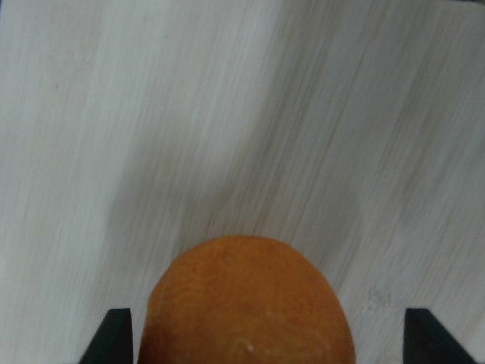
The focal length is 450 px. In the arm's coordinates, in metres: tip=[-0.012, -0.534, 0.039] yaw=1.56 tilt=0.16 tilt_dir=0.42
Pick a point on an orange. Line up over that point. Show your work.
Orange: pixel (242, 314)
Spot straight below the gripper: (254, 276)
Error right in the image ≈ -0.010 m
Error up in the image ≈ 0.022 m (measured in the arm's xy plane; from this camera angle, the point appears below the landing spot)
Image right, in the arm's axes = (cos(yaw), sin(yaw)) = (cos(1.56), sin(1.56)) = (0.011, 1.000)
Image up, in the arm's axes = (-sin(yaw), cos(yaw)) = (-1.000, 0.011)
Move = error right * image right + error up * image up = -0.010 * (0.011, 1.000) + 0.022 * (-1.000, 0.011) = (-0.022, -0.010) m
Goal = tip + move = (-0.012, -0.534) + (-0.022, -0.010) = (-0.034, -0.544) m
Distance to move = sqrt((-0.022)^2 + (-0.010)^2) = 0.024 m
Lined up to begin with (within 0.02 m)? 0.024 >= 0.02, so no
